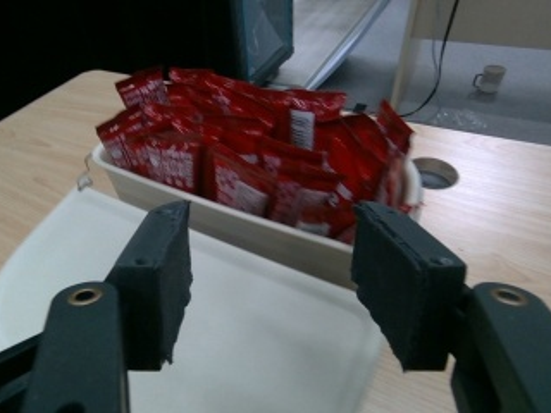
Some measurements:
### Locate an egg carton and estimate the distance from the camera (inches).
I can't tell, because I don't see any egg carton.

### Tell me the distance between the camera and the packets at (x=257, y=147). Reply in plain English.
Approximately 6.4in.

### Estimate the camera's range to pixel (x=386, y=184). Reply in plain English.
5.7in or so.

